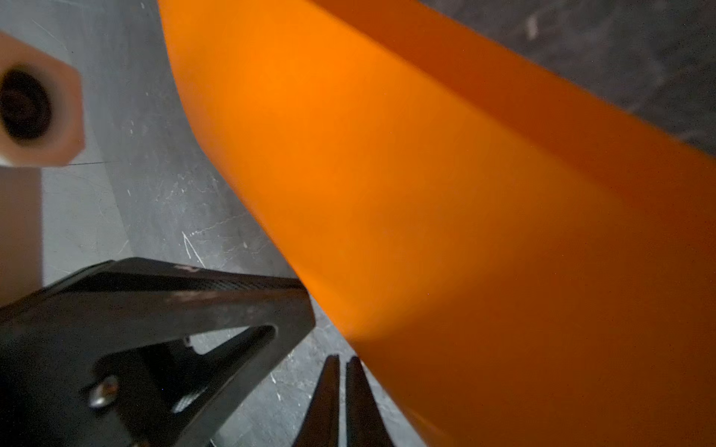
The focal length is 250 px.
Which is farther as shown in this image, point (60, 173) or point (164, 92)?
point (60, 173)

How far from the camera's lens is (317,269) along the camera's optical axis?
0.304 feet

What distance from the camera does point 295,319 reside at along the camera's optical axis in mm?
95

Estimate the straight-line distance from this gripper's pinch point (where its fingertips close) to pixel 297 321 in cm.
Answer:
2.3

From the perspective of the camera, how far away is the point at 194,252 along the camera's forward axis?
22.3 centimetres

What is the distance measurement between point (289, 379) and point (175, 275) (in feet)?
0.330

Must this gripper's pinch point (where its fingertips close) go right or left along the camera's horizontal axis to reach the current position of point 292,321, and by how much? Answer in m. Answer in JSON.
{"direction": "left", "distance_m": 0.018}

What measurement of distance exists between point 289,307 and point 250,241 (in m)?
0.068

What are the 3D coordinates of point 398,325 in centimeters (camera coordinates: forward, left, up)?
(7.8, -1.7, -2.9)

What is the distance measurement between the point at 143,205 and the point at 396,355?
14.05 inches

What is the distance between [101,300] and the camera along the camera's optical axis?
70 mm

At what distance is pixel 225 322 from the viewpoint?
8.4cm

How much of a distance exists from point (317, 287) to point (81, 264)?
629 mm

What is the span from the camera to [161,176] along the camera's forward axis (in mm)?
232

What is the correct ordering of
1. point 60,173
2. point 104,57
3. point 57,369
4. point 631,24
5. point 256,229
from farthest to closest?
point 60,173, point 104,57, point 256,229, point 57,369, point 631,24

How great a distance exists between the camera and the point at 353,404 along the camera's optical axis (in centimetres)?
6.8

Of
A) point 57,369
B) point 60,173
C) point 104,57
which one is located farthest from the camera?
point 60,173

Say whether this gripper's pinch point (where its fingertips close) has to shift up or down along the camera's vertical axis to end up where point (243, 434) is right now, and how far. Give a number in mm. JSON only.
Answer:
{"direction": "down", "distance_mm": 157}

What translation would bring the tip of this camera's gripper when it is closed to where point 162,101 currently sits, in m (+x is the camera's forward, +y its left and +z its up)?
(0.090, 0.131, 0.135)

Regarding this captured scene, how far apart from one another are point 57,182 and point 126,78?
39.8 centimetres

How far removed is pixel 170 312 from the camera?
75 millimetres

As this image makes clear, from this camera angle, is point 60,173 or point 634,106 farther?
point 60,173

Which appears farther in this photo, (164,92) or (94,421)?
(164,92)

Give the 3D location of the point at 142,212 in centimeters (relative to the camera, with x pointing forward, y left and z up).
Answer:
(32.7, 26.1, 1.4)

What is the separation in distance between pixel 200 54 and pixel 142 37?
140 millimetres

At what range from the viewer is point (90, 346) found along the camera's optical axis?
0.066 metres

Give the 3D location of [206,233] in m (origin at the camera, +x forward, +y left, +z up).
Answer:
(0.192, 0.104, -0.007)
